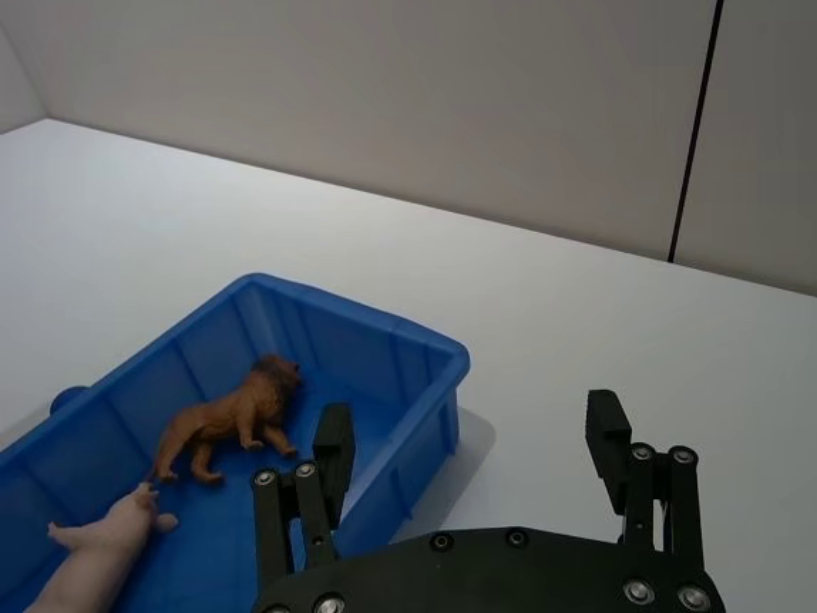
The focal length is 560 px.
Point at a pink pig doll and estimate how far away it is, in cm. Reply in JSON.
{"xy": [106, 548], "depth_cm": 27.4}
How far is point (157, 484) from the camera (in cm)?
33.3
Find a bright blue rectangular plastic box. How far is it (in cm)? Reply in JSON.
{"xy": [367, 357], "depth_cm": 35.5}
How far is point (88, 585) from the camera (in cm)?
26.0
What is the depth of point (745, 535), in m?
0.286
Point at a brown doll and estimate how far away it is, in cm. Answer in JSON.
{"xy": [254, 407], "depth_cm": 33.7}
